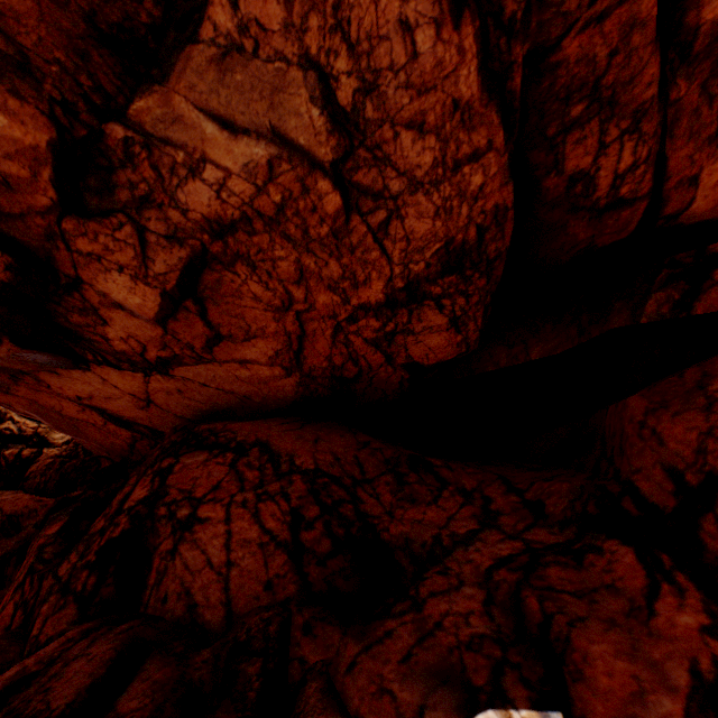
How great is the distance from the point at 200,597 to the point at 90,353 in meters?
6.42

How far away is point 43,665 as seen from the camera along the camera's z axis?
4020mm

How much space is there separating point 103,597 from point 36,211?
20.4 feet

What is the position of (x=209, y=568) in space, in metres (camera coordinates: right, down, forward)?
(-2.18, 3.04, 5.21)

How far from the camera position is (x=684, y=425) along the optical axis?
158 inches

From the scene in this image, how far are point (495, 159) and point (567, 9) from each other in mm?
1737

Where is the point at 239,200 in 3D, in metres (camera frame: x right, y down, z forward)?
(-1.88, -2.50, 5.66)

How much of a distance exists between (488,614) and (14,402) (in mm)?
13689

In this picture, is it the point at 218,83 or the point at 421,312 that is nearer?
the point at 218,83

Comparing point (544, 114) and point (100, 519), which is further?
point (100, 519)

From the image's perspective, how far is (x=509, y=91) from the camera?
4.91 meters

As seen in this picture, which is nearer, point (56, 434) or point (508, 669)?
point (508, 669)

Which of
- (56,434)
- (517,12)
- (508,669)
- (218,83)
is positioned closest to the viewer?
(508,669)

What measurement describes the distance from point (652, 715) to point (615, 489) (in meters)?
2.18

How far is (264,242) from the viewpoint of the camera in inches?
239

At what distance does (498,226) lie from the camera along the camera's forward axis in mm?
5840

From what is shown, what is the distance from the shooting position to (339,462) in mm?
6324

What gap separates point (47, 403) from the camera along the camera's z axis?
10617 millimetres

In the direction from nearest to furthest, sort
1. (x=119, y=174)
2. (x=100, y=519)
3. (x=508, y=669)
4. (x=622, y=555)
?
(x=508, y=669) < (x=622, y=555) < (x=119, y=174) < (x=100, y=519)

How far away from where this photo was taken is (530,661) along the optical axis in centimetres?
376

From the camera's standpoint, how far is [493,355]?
9062mm

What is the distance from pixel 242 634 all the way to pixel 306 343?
4813 mm

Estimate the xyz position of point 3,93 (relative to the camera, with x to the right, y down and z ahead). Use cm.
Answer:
(-473, -354, 479)
